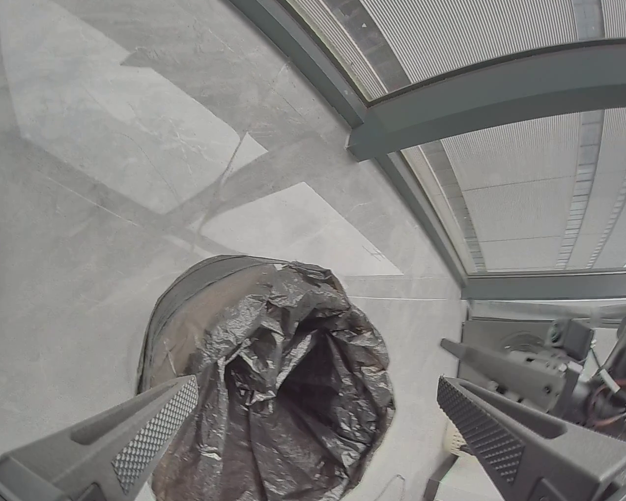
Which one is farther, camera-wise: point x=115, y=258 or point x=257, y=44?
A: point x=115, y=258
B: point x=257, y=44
B
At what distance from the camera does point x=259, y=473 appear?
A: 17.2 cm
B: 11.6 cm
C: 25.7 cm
A
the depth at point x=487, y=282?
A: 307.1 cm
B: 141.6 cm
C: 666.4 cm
B
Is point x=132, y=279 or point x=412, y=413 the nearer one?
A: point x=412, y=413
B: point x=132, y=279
B
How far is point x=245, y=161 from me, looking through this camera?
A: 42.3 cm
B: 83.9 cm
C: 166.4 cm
A
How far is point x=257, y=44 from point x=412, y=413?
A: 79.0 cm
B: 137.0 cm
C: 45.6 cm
B
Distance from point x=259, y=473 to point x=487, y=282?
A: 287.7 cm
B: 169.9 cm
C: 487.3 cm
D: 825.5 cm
B
